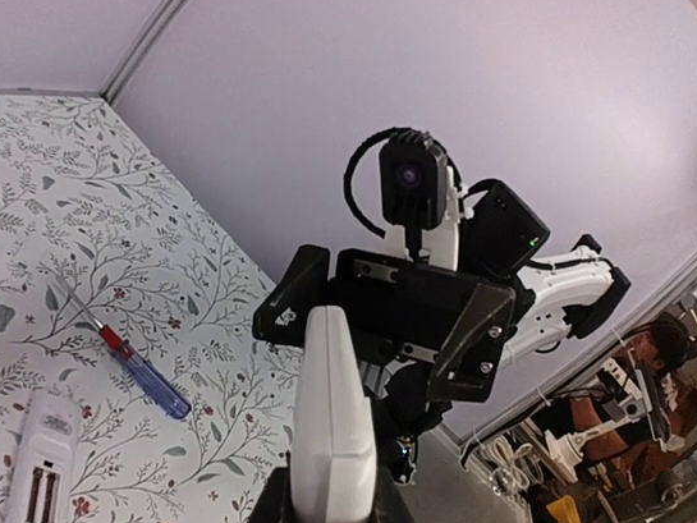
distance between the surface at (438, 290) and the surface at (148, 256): 0.42 m.
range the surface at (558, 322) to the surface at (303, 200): 0.46 m.
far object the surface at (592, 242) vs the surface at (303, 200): The surface at (303, 200).
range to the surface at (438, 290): 0.25 m.
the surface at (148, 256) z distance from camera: 0.53 m.
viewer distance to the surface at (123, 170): 0.61 m.
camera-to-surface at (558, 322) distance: 0.52 m.
